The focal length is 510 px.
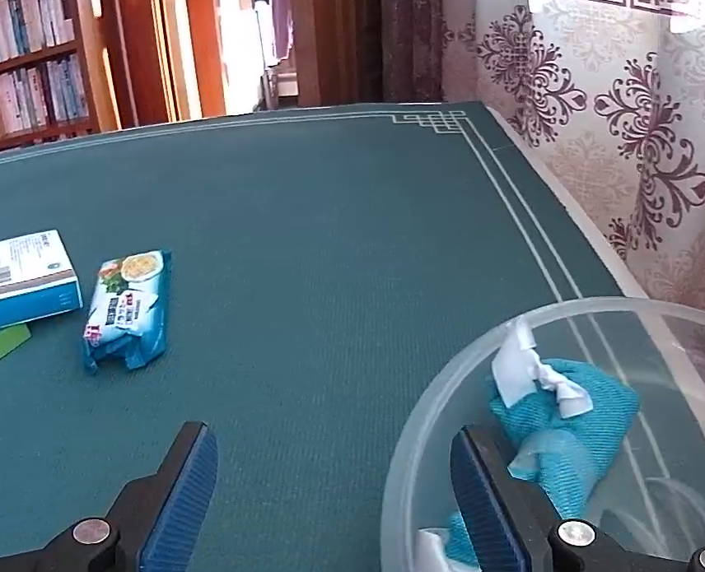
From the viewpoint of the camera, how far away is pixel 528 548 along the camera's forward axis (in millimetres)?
73

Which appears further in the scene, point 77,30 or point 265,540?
point 77,30

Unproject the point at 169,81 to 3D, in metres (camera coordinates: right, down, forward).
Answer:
(-0.583, -0.665, 1.466)

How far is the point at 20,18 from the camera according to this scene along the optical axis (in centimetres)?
115.6

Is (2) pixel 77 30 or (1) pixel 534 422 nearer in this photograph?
(1) pixel 534 422

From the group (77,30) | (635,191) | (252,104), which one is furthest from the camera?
(252,104)

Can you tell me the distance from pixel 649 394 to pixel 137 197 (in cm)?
40.7

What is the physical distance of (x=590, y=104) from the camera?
1.320 feet

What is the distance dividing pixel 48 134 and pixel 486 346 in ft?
5.306

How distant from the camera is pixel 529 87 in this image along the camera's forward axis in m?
0.446

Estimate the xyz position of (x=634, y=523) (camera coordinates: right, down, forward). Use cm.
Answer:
(11.3, 9.3, 16.3)

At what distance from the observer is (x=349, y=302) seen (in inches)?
11.17

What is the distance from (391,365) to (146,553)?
7.16 inches

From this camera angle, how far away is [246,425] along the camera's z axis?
0.217 metres

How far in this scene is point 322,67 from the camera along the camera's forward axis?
0.771 meters

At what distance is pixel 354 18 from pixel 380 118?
510 mm

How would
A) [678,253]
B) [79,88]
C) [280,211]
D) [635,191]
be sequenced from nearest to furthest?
[678,253], [280,211], [635,191], [79,88]

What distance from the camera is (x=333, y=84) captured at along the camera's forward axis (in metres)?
0.839

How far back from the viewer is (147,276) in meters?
0.277

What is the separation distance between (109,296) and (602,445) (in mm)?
253

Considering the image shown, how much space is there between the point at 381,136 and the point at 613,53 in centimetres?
24.0

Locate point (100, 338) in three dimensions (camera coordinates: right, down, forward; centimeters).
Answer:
(-12.7, 2.6, 23.5)

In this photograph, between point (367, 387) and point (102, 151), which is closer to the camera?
point (367, 387)
